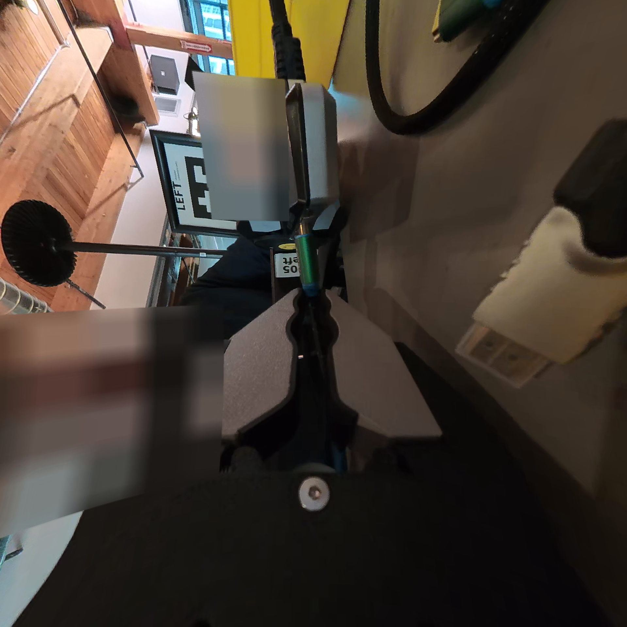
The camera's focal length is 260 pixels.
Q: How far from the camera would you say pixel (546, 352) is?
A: roughly 6.1cm
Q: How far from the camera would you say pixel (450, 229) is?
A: roughly 9.9cm
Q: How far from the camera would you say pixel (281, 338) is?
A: roughly 9.5cm
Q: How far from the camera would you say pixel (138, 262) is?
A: roughly 379.2cm
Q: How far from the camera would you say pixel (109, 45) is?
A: roughly 364.1cm
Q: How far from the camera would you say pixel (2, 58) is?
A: roughly 260.4cm
